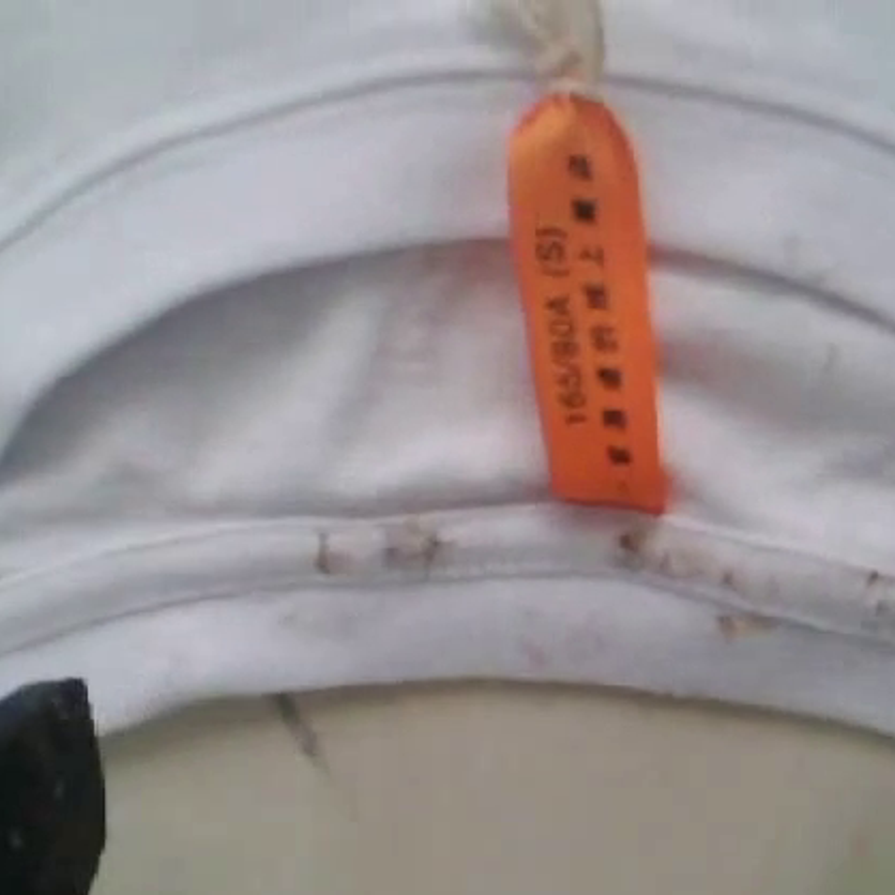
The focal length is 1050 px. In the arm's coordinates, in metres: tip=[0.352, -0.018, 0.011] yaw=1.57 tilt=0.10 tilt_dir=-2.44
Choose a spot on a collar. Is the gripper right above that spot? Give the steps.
Collar: at (459, 579)
Where the gripper would land: (520, 648)
Error right in the picture ~ -0.008 m
Error up in the picture ~ 0.010 m
Picture right, in the arm's axes = (cos(yaw), sin(yaw)) = (cos(1.57), sin(1.57)) = (0.001, 1.000)
Picture up, in the arm's axes = (-sin(yaw), cos(yaw)) = (-1.000, 0.001)
Move = error right * picture right + error up * picture up = -0.008 * (0.001, 1.000) + 0.010 * (-1.000, 0.001) = (-0.010, -0.008) m
Goal = tip + move = (0.352, -0.018) + (-0.010, -0.008) = (0.342, -0.026) m
Distance to move = sqrt((-0.010)**2 + (-0.008)**2) = 0.013 m
Lined up (within 0.02 m)? 0.013 < 0.02, so yes
